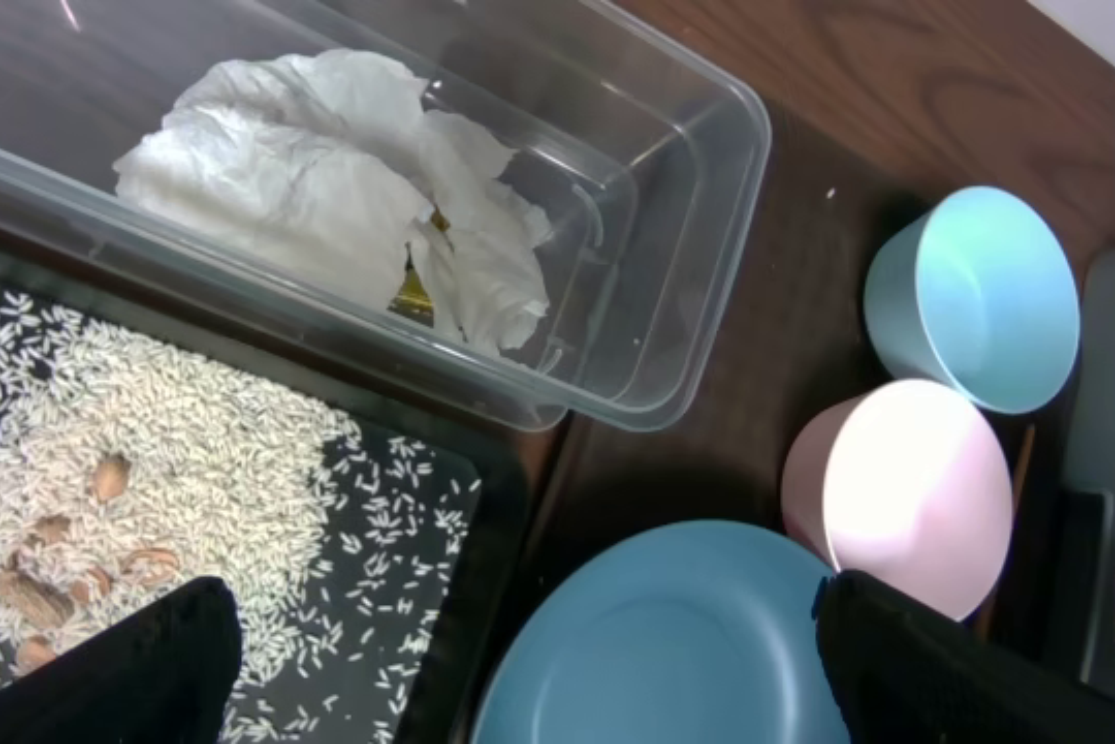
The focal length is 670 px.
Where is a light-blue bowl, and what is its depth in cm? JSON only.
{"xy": [969, 298], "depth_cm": 39.1}
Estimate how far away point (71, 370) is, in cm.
25.4
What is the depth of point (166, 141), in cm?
20.8
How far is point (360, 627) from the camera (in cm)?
27.9
